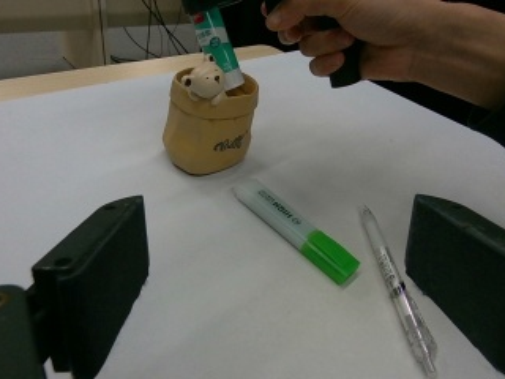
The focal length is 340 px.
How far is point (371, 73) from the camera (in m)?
0.26
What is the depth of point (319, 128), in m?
0.43
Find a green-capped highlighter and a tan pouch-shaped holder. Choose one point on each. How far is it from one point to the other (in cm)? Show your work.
Green-capped highlighter: at (295, 229), depth ≈ 27.0 cm
Tan pouch-shaped holder: at (209, 131), depth ≈ 29.1 cm
Difference across the image ≈ 10.7 cm
Depth difference = 29.1 − 27.0 = 2.1 cm
Total distance = √(difference across the image² + depth difference²) = √(10.7² + 2.1²) = 10.9 cm
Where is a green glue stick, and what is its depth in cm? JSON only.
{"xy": [220, 41], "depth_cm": 27.6}
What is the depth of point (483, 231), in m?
0.08
